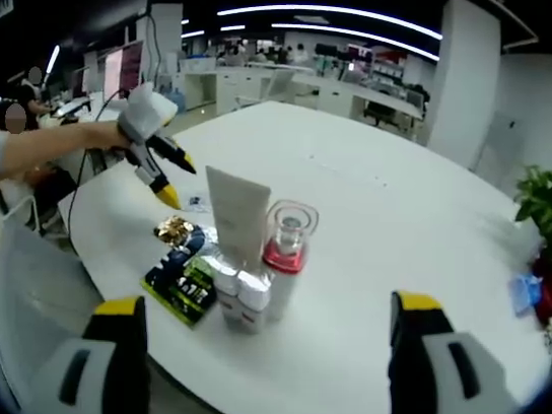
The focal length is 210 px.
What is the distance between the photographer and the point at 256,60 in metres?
4.32

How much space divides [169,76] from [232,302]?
4.16 metres

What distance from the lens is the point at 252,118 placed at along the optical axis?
858 millimetres

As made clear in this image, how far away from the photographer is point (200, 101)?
341.0cm

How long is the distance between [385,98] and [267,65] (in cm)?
306.2

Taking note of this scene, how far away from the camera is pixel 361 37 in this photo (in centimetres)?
343.9

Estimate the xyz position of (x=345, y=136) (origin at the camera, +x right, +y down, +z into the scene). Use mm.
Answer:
(276, -276, 780)

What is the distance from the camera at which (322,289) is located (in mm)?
288

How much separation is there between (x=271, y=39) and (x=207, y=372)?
5791 mm

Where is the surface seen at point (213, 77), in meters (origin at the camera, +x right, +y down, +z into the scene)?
(-1.147, -2.414, 3.330)

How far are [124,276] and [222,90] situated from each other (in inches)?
120.24

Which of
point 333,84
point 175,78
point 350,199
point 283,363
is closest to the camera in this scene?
point 283,363

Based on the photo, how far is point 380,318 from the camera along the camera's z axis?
0.25m

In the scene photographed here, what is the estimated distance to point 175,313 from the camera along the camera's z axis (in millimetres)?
235

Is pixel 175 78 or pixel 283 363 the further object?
pixel 175 78

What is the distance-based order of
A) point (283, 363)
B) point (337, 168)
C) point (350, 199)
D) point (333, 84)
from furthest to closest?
point (333, 84) > point (337, 168) > point (350, 199) > point (283, 363)

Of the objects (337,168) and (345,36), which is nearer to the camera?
(337,168)

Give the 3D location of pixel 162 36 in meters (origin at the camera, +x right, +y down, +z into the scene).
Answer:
(-2.265, -3.473, 2.810)

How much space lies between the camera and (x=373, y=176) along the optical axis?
0.56 m

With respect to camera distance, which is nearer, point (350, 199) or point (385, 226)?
point (385, 226)

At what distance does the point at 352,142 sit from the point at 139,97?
0.71m

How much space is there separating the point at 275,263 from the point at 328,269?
170 mm

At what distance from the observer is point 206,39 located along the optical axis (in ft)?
13.17
